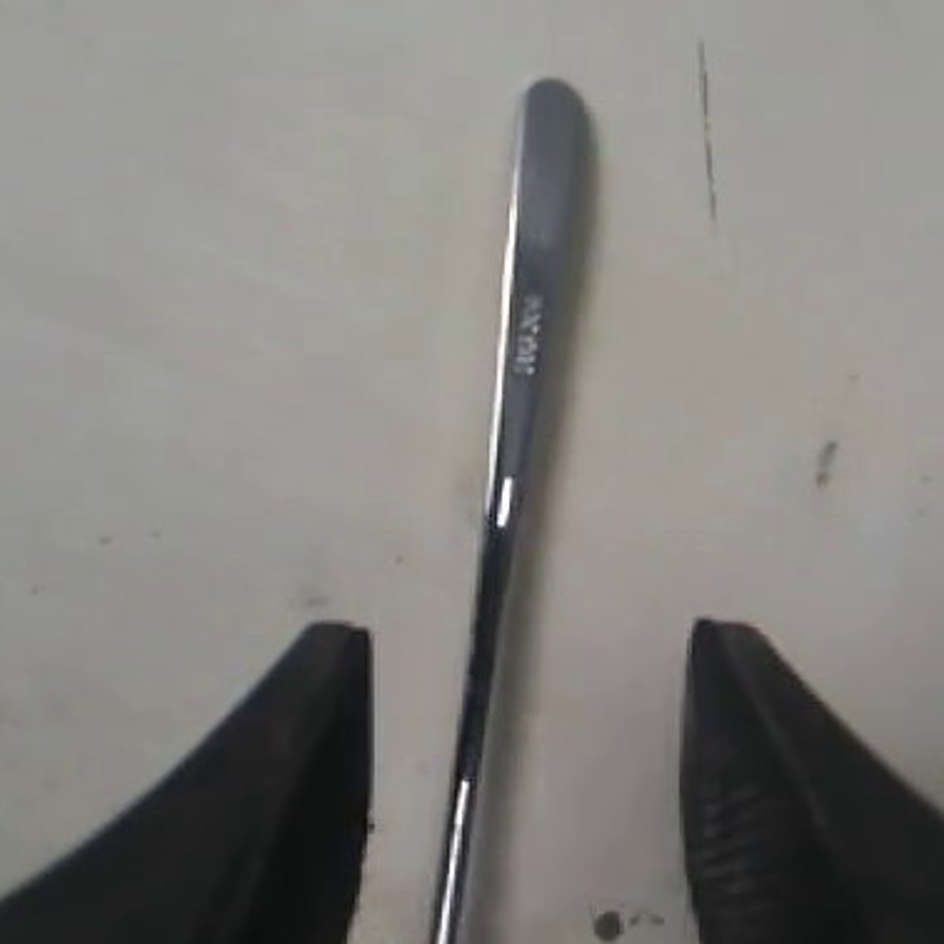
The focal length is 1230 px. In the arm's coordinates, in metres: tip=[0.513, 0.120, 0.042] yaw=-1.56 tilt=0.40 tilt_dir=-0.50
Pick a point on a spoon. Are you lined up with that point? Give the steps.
Spoon: at (525, 335)
Going straight down, the gripper lands at: (439, 584)
Gap right in the picture: about 0.013 m
Gap up in the picture: about 0.039 m
Picture right, in the arm's axes = (cos(yaw), sin(yaw)) = (cos(-1.56), sin(-1.56)) = (0.011, -1.000)
Picture up, in the arm's axes = (-sin(yaw), cos(yaw)) = (1.000, 0.011)
Move = gap right * picture right + gap up * picture up = 0.013 * (0.011, -1.000) + 0.039 * (1.000, 0.011) = (0.039, -0.013) m
Target = tip + move = (0.513, 0.120) + (0.039, -0.013) = (0.552, 0.107) m
Distance to move = sqrt(0.039^2 + (-0.013)^2) = 0.041 m
Lined up (within 0.02 m)? 0.041 >= 0.02, so no
